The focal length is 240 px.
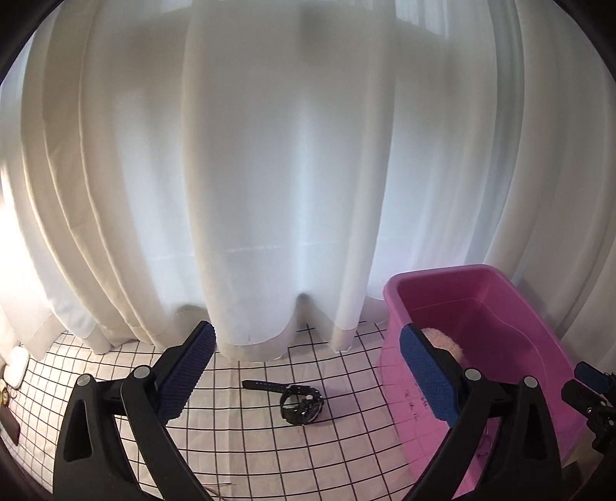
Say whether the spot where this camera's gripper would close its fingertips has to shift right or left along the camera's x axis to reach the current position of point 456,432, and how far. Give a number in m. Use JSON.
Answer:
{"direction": "right", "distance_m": 0.040}

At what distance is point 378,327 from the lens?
0.470 metres

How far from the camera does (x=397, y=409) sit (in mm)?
284

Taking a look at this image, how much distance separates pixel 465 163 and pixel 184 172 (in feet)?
1.184

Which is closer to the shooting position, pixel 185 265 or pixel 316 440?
pixel 316 440

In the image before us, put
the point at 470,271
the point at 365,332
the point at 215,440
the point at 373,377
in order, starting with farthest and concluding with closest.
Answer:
the point at 365,332 > the point at 373,377 > the point at 470,271 > the point at 215,440

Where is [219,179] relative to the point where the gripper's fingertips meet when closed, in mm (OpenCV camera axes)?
(-87, -112, 81)

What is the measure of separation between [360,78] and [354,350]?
0.432 m

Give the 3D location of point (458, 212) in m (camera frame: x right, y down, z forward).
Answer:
(0.228, -0.069, 0.306)

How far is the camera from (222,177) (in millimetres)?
212

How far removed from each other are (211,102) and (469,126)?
0.328 meters

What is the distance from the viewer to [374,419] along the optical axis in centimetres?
30.1

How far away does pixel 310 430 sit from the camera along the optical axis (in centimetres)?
29.0

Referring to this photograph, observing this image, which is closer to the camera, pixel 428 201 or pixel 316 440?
pixel 316 440

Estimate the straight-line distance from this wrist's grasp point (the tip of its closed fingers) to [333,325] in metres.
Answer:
0.280

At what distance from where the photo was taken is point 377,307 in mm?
455

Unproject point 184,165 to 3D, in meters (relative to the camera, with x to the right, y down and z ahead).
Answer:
(-0.128, -0.094, 0.206)

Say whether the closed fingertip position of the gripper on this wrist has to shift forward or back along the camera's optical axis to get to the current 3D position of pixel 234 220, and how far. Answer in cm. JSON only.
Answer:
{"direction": "forward", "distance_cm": 10.8}

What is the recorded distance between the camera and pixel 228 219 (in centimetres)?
23.5

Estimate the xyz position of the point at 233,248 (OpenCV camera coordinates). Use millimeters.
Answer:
(-83, -10, 253)

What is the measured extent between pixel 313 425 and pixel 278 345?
0.151 meters

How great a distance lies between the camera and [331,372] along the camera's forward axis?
0.381 meters

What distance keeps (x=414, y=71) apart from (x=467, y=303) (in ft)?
1.294

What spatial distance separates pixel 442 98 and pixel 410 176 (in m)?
0.134

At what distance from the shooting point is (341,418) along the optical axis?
1.007ft

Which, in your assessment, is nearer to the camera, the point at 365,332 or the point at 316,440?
the point at 316,440

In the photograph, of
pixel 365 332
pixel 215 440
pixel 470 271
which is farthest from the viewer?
pixel 365 332
